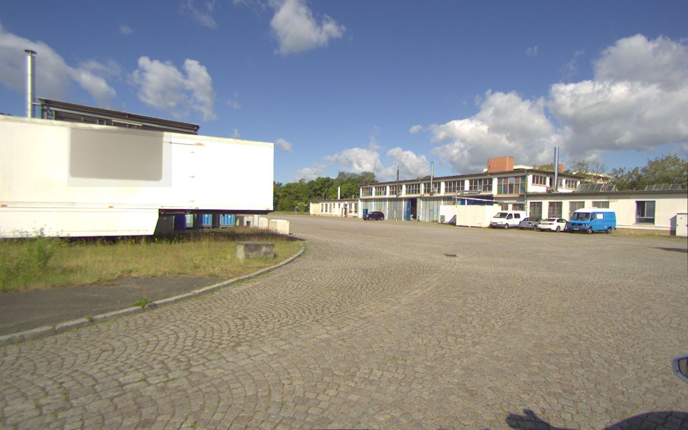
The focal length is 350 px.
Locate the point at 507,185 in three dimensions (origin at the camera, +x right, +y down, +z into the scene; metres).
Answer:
(22.29, -4.22, 48.89)

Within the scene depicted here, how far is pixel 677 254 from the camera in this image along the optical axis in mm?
15869

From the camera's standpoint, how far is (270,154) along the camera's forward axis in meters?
13.3

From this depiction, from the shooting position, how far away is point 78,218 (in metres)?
10.6

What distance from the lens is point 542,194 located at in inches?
1727

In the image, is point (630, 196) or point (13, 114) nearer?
point (13, 114)

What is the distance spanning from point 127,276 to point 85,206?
5.21 m

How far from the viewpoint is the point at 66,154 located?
10.4 m

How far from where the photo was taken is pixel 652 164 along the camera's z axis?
237 feet

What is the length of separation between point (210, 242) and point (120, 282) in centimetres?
550

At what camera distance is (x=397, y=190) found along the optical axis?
224 feet

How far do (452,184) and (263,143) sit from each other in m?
48.0

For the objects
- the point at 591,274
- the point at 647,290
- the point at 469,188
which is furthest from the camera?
the point at 469,188

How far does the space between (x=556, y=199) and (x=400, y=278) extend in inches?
1657

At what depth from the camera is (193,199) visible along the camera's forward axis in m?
12.1

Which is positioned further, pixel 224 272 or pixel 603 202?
pixel 603 202

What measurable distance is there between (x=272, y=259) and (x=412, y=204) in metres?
61.3

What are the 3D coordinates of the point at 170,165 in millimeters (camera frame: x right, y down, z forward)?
(-5855, -1667, 11691)

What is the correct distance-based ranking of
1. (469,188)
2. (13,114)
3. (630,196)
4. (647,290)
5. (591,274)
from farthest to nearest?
(469,188) > (630,196) > (13,114) > (591,274) > (647,290)

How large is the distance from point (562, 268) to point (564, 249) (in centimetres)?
568

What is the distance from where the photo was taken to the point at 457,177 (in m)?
55.8

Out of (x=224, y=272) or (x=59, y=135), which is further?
(x=59, y=135)

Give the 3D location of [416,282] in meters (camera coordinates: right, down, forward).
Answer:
(1.59, 1.41, 7.99)
